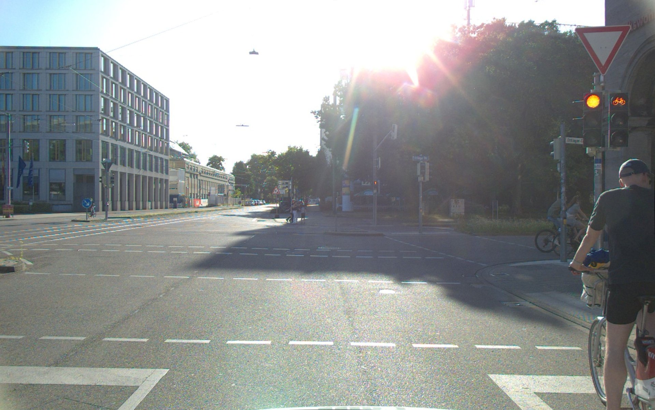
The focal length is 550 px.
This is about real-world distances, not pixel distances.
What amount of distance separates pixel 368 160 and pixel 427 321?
4002 centimetres

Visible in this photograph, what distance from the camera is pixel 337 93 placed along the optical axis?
51.8 metres

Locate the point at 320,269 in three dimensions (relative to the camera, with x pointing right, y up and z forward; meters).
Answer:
(-0.29, -1.54, 13.07)

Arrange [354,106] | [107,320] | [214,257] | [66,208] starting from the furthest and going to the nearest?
[66,208] > [354,106] > [214,257] > [107,320]

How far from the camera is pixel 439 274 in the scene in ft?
41.7

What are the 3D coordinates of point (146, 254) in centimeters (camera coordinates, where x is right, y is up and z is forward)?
(-532, -142, 1575)

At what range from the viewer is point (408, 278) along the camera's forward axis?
468 inches

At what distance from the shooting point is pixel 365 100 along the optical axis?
154 ft

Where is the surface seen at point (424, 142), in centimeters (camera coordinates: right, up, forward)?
(710, 433, 4275)

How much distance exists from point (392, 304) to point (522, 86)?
121 feet

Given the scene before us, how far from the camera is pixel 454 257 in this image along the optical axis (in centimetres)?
1621

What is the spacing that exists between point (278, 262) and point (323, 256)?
6.71ft

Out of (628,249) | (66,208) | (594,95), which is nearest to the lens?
(628,249)

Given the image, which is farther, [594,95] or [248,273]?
[248,273]

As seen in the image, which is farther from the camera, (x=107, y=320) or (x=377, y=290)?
(x=377, y=290)

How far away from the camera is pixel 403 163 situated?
146 feet

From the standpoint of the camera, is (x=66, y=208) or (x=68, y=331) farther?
(x=66, y=208)

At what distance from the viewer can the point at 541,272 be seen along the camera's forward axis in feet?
40.6

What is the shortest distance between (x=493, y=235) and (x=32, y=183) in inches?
2760

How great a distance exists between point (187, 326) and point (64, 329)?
143cm

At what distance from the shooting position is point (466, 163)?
145 feet

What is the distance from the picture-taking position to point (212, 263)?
13826 millimetres

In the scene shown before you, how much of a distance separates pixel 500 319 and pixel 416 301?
5.42ft
